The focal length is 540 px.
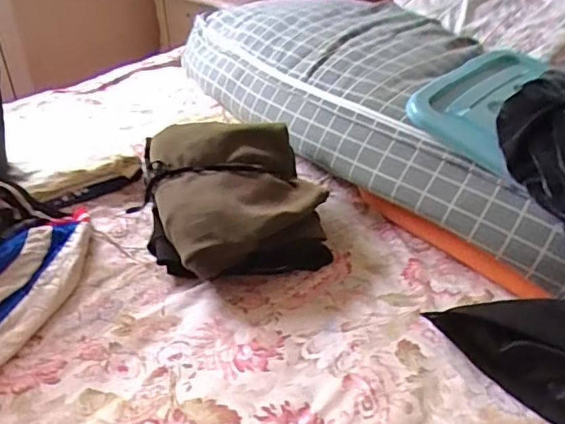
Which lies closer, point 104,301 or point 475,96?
point 104,301

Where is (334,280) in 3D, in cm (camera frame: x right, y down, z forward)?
(8.8, 11.6, 91.6)

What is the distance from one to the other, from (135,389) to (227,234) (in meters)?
0.26

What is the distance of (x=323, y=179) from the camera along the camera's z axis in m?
1.16

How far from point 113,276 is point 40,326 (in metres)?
0.14

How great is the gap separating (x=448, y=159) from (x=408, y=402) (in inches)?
15.94

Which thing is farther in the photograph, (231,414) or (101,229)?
(101,229)

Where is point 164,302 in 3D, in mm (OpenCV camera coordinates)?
(-193, 148, 884)

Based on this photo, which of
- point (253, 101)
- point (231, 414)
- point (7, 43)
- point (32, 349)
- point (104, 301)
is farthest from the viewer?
point (7, 43)

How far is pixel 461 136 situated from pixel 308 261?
33.7 cm

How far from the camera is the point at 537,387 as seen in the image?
727mm

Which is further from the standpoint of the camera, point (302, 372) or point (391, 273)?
point (391, 273)

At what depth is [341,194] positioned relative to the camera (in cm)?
113.2

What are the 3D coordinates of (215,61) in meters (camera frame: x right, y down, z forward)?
(-0.169, -0.377, 1.357)

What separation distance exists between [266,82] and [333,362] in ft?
2.17

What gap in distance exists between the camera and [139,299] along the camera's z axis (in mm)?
881

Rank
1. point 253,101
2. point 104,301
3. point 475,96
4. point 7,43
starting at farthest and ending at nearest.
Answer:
point 7,43
point 253,101
point 475,96
point 104,301

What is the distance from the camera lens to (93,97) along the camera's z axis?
4.497ft

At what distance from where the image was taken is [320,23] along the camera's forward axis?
1.29 m

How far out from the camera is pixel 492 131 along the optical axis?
0.91m

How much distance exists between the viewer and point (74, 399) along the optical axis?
729mm

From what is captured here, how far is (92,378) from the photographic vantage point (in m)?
0.76

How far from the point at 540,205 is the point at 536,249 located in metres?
0.07
